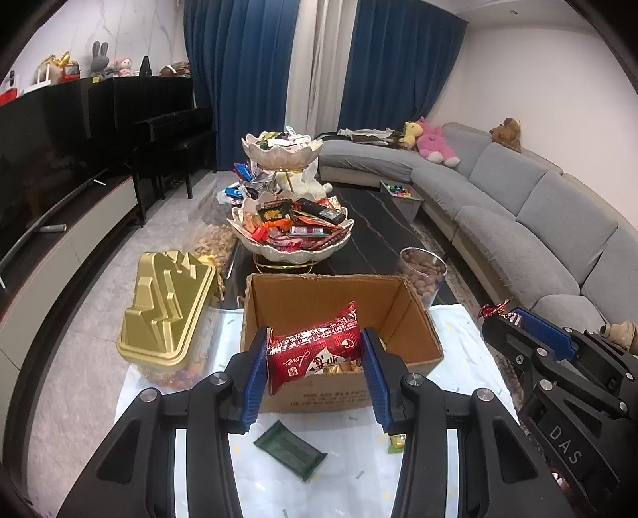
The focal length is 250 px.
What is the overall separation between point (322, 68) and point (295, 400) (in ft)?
8.79

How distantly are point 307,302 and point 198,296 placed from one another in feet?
0.56

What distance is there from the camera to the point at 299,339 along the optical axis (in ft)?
0.34

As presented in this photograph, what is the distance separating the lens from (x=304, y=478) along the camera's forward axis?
24.3 centimetres

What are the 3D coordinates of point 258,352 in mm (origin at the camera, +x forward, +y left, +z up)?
(91, 23, -32)

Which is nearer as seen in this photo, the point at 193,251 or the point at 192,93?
the point at 193,251

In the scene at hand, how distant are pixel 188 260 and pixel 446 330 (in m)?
0.52

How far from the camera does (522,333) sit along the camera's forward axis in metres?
0.09

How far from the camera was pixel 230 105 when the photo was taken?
76.17 inches

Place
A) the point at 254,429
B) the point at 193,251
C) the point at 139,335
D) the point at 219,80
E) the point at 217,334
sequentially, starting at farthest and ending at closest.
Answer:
1. the point at 219,80
2. the point at 193,251
3. the point at 217,334
4. the point at 254,429
5. the point at 139,335

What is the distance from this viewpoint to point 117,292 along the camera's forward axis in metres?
0.95

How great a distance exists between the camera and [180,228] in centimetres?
143.8

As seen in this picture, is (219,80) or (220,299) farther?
(219,80)

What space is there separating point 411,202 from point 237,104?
189.0cm

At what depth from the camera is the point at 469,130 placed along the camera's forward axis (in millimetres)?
1867

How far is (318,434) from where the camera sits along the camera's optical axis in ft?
0.99

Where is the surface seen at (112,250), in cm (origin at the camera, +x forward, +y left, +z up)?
(111.5, 125.0, 12.7)

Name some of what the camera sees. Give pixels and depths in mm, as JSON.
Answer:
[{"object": "dark green packet", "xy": [289, 444], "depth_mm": 278}, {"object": "open cardboard box", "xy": [414, 315], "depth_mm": 332}, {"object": "gold tin", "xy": [167, 307], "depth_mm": 287}, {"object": "two-tier snack bowl stand", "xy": [295, 227], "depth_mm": 502}, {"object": "red snack packet", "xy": [315, 351], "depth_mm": 101}]
